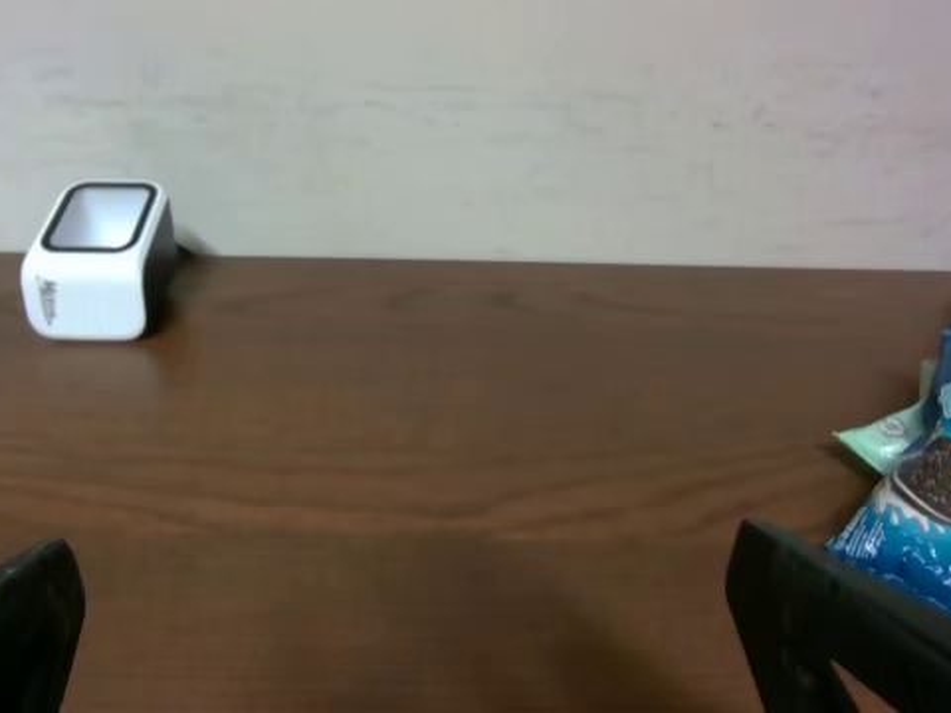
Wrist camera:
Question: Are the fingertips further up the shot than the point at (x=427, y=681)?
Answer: Yes.

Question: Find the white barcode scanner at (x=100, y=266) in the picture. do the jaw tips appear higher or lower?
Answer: In the picture, the jaw tips appear lower than the white barcode scanner at (x=100, y=266).

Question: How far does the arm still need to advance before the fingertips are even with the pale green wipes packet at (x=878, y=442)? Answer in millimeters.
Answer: 226 mm along the approach axis.

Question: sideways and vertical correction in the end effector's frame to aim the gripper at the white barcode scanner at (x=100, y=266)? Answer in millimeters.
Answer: Aligning the claw with the white barcode scanner at (x=100, y=266) in the gripper's frame takes 207 mm to the left and 60 mm down.

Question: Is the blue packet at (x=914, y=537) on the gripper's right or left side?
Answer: That's right.

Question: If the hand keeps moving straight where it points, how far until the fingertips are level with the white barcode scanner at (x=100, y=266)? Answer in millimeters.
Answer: It's 362 mm.

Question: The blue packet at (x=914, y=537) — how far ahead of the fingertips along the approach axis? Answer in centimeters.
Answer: 15 cm ahead.

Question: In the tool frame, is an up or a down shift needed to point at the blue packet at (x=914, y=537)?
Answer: For pointing at the blue packet at (x=914, y=537), the required vertical shift in the gripper's own frame is down.

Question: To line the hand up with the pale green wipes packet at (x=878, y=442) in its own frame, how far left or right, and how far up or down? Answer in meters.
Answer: Move the gripper 0.26 m to the right and 0.12 m down.

